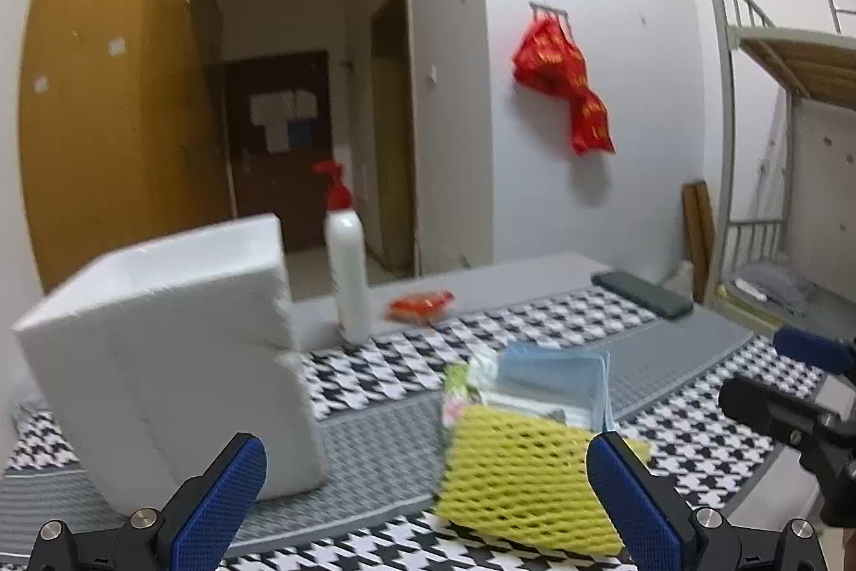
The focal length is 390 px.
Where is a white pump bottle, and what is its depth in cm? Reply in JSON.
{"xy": [349, 261], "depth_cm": 39.0}
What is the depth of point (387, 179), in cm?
273.8
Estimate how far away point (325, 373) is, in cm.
38.2
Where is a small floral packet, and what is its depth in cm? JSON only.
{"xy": [457, 387], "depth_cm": 29.6}
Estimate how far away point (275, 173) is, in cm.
335.8
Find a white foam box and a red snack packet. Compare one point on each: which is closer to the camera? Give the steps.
White foam box: at (170, 362), depth ≈ 17.3 cm
Red snack packet: at (423, 305), depth ≈ 47.0 cm
Comparison: 17.3 < 47.0
Answer: white foam box
